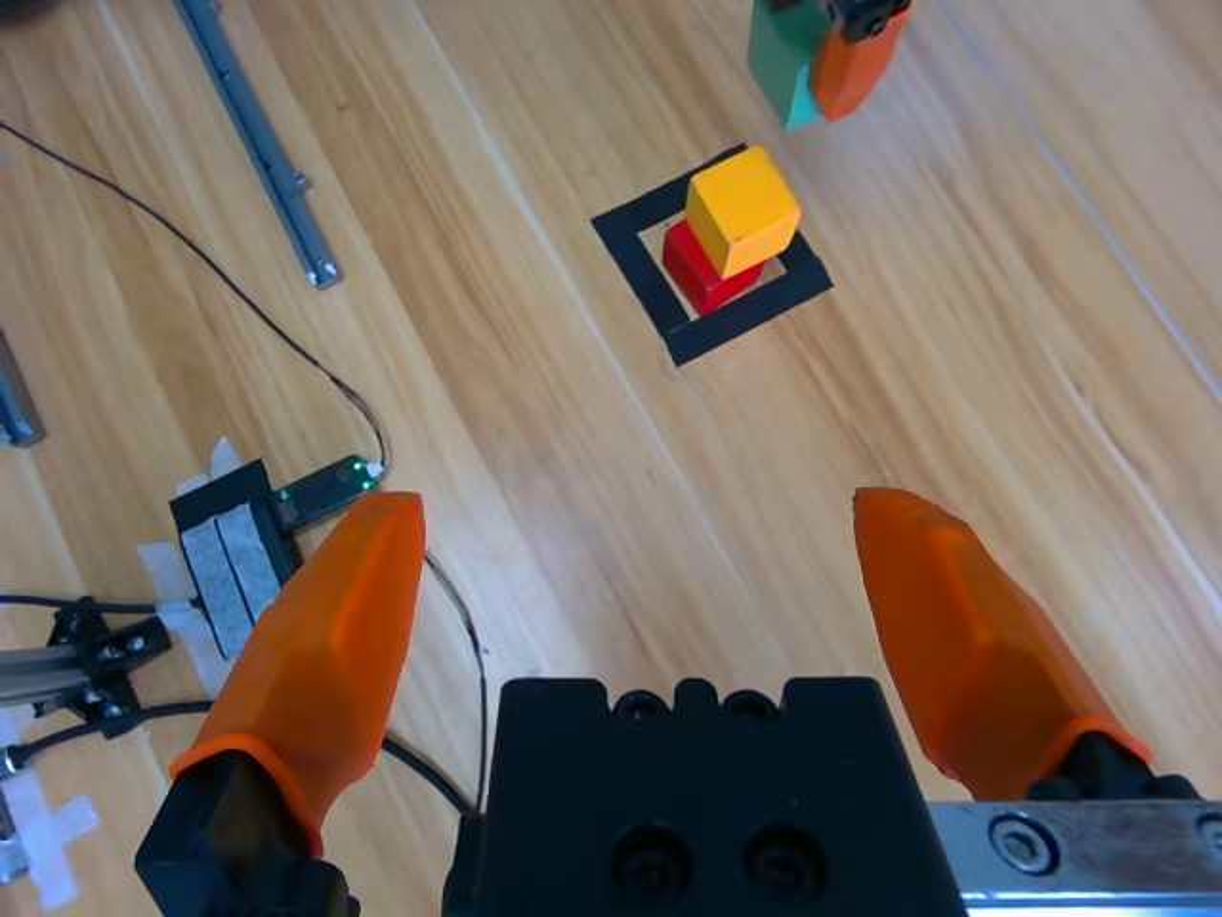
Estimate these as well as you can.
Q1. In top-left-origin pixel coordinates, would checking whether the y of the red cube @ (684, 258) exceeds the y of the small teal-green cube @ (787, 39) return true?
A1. yes

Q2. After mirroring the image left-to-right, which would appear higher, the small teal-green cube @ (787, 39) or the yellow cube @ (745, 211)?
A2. the small teal-green cube

